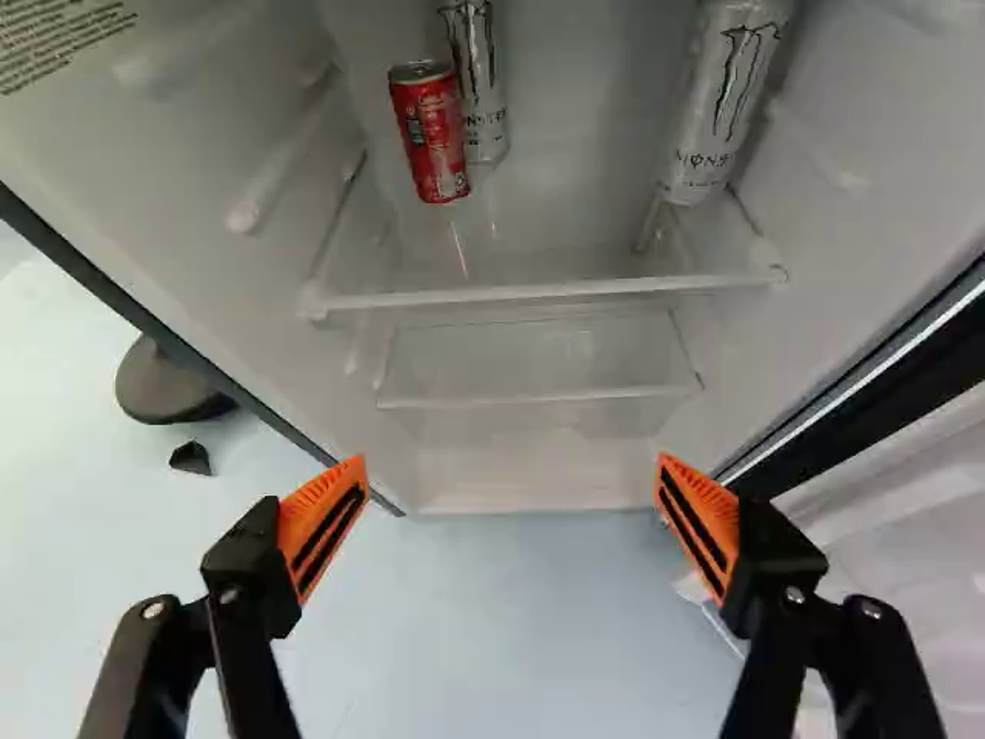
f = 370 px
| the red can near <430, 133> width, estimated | 2.1 inches |
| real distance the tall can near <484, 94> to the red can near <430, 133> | 3.4 inches |
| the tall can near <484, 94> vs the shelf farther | the tall can |
